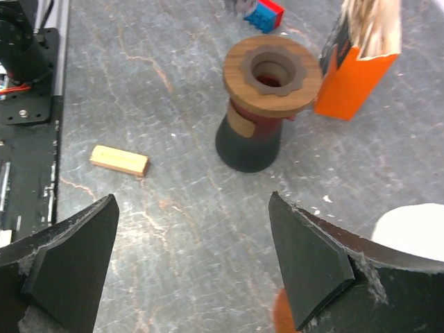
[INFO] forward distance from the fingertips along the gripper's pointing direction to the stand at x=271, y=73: 20.1 centimeters
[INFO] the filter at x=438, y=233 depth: 14.7 centimeters
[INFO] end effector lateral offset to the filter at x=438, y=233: 12.2 centimeters to the right
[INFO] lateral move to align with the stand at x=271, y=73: 8.3 centimeters to the right
